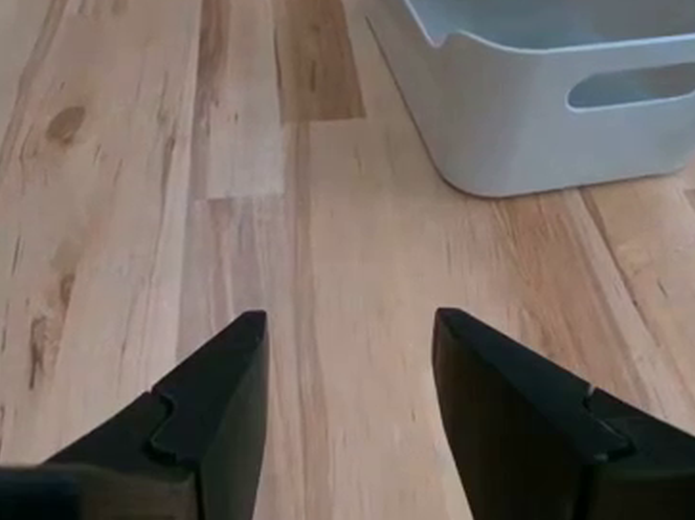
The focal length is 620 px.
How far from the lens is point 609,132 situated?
0.258 m

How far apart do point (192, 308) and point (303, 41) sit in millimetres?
190

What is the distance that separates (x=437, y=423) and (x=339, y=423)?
0.108 feet

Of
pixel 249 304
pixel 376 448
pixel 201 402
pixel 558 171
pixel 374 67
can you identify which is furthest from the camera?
pixel 374 67

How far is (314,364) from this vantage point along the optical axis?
22.5 cm

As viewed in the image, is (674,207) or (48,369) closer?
(48,369)

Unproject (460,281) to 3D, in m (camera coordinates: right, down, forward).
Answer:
(0.044, 0.009, 0.250)

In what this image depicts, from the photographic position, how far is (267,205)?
272mm

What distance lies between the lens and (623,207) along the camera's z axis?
279 millimetres

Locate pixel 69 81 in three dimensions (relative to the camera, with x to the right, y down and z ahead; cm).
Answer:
(-15.3, -9.9, 32.5)

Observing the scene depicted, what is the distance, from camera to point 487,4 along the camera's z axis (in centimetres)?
37.6

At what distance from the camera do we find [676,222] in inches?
10.81

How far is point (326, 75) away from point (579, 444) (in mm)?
296

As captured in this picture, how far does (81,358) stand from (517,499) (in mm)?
187

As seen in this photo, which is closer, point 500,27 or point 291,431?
point 291,431

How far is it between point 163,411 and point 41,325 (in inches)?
7.40

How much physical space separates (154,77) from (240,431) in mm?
294

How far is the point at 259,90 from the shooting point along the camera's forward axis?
323mm

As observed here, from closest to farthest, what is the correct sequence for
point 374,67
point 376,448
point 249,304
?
point 376,448, point 249,304, point 374,67

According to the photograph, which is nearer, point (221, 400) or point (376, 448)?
point (221, 400)

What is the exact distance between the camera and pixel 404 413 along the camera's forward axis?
0.705 ft

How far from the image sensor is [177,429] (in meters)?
0.065

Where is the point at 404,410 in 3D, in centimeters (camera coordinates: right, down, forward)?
(1.9, 5.1, 21.6)
